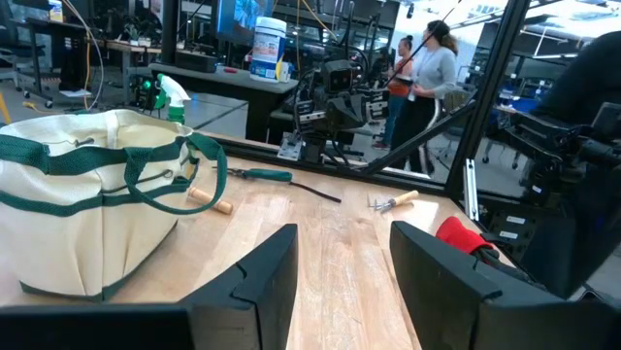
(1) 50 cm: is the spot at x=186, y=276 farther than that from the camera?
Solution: no
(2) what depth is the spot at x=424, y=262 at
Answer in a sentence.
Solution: Along the camera's viewing axis, the spot at x=424, y=262 is 7.8 cm out.
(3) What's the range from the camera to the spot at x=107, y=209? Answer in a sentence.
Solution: In this image, the depth of the spot at x=107, y=209 is roughly 28.2 cm.
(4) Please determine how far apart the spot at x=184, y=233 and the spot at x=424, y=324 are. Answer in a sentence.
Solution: The direct distance between the spot at x=184, y=233 and the spot at x=424, y=324 works out to 39.3 cm.
